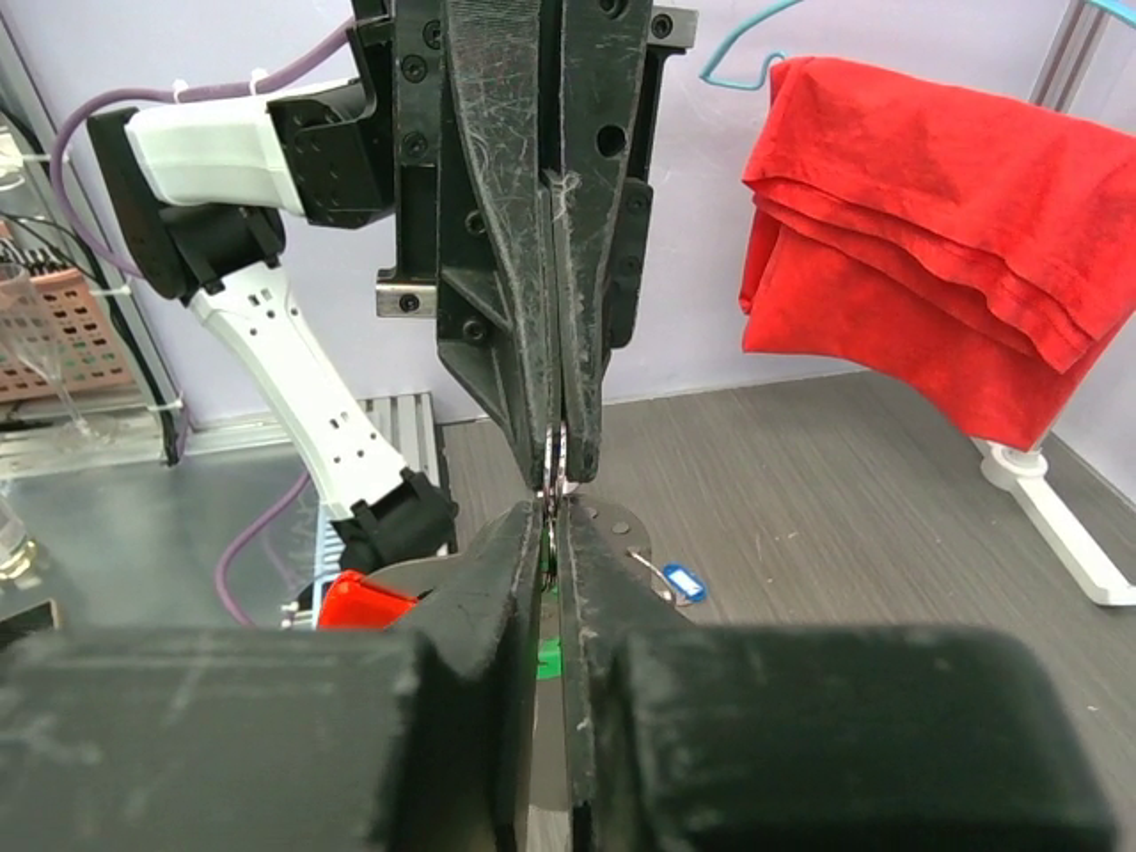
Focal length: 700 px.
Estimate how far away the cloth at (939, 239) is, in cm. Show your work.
Real span ≈ 25.2 cm
Endpoints: (901, 378), (980, 94)
Span in the image = √((980 - 901)² + (378 - 94)²) = 295 px
Distance from the camera = focal length × real span / span in the image = 700 × 25.2 / 295 = 59.8 cm
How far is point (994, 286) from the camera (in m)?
0.532
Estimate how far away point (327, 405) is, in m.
0.520
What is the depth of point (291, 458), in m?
0.787
